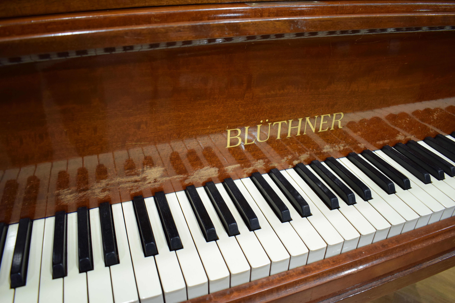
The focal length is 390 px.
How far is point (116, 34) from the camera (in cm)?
34.6
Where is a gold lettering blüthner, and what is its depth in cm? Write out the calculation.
Pixel: (290, 129)
Endpoints: (228, 139), (343, 116)
Span in pixels = √((343 − 228)² + (139 − 116)²) = 117 px
Physical span ≈ 15.2 cm
Distance from the camera = focal length × physical span ÷ span in pixels = 390 × 15.2 ÷ 117 = 50.7 cm
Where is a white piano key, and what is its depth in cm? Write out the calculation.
Pixel: (188, 253)
Endpoints: (171, 193), (199, 296)
Span in pixels = √((199 − 171)² + (296 − 193)²) = 107 px
Physical span ≈ 10.9 cm
Distance from the camera = focal length × physical span ÷ span in pixels = 390 × 10.9 ÷ 107 = 39.7 cm
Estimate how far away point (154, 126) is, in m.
0.429
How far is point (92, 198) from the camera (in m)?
0.446
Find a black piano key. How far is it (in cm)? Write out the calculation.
Pixel: (21, 254)
Endpoints: (15, 287), (26, 217)
Span in pixels = √((26 − 15)² + (287 − 217)²) = 71 px
Physical span ≈ 7.1 cm
Distance from the camera = focal length × physical span ÷ span in pixels = 390 × 7.1 ÷ 71 = 39.0 cm
